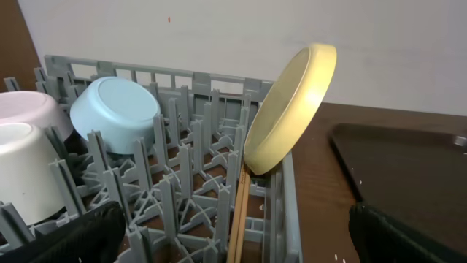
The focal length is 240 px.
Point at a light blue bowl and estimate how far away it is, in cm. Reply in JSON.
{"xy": [115, 108], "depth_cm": 30.4}
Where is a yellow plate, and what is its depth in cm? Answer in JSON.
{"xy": [295, 95], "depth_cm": 22.9}
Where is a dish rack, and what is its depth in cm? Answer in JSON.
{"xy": [172, 191], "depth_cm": 21.4}
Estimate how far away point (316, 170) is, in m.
0.378
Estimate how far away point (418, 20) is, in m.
0.509
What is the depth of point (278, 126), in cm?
23.4
